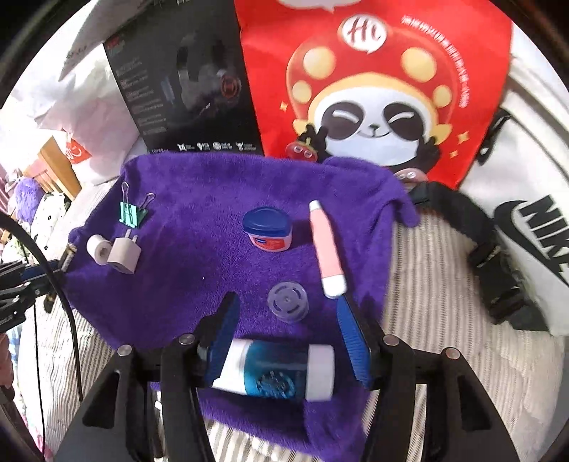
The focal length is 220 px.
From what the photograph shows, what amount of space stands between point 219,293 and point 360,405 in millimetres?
130

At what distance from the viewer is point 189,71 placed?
16.4 cm

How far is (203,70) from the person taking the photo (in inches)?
6.43

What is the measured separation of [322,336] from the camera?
0.465 ft

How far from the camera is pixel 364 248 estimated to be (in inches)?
6.51

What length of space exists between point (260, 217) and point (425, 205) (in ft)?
0.518

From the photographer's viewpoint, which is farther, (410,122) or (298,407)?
(410,122)

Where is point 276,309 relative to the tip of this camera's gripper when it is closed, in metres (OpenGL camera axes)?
(-0.009, -0.008, -0.010)

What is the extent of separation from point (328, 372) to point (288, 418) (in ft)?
0.159

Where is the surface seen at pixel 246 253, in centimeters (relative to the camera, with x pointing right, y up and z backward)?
(-3.6, -1.0, -18.3)

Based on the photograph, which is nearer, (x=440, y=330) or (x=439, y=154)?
(x=440, y=330)

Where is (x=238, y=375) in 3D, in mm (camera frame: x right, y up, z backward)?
(-28, -74, -103)

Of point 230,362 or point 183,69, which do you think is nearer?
point 230,362

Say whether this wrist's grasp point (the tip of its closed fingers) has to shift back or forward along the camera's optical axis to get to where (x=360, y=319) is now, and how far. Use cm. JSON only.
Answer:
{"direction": "back", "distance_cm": 4.2}

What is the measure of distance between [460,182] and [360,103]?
140mm

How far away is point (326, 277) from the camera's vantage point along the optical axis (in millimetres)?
153

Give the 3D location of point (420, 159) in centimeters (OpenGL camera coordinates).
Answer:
(12.8, 8.0, -17.3)

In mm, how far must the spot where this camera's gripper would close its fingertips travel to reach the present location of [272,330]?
35

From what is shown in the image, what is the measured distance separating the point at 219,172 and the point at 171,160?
7.5cm

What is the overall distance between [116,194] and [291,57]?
0.265 m

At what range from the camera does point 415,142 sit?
0.528 ft

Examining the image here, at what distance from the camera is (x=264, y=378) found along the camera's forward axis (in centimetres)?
10.1

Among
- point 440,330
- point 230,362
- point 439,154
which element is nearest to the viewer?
point 230,362

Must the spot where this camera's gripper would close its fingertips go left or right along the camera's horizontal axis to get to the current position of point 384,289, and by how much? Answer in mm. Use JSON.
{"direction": "right", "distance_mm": 59}

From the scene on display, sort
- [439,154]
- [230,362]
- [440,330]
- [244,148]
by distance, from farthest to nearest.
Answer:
[244,148] > [439,154] > [440,330] > [230,362]

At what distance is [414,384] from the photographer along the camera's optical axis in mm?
48

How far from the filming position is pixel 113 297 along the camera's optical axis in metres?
0.168
